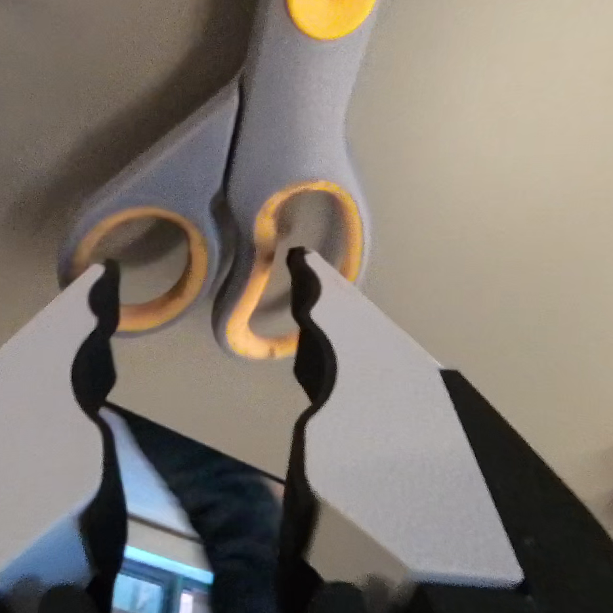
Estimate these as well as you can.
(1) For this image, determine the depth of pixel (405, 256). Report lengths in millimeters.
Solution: About 165 millimeters
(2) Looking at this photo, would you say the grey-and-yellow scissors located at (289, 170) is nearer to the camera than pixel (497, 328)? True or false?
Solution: True
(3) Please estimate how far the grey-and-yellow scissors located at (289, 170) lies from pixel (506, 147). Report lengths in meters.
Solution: About 0.056 meters
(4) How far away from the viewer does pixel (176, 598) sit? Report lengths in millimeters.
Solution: About 1990 millimeters
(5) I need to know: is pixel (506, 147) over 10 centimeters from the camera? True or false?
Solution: True
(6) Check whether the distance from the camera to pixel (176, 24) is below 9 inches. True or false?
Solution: True
